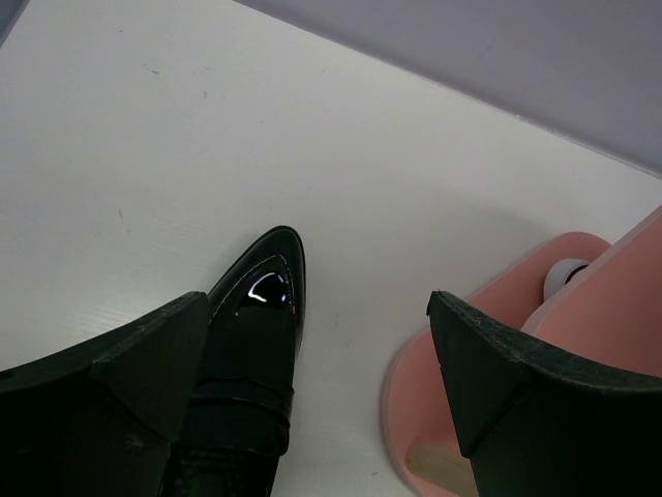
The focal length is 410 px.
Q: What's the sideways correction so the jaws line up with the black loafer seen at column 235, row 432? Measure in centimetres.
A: left 5.7 cm
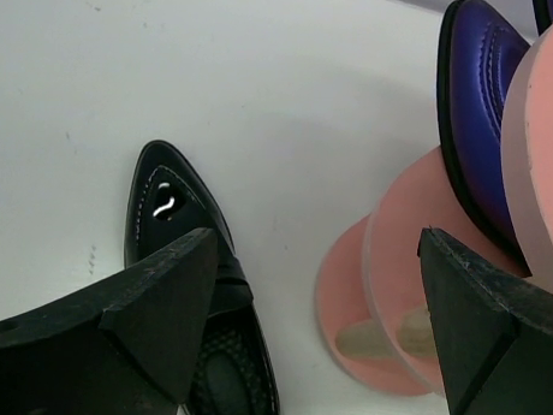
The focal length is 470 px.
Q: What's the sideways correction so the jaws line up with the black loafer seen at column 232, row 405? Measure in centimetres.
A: left 7.7 cm
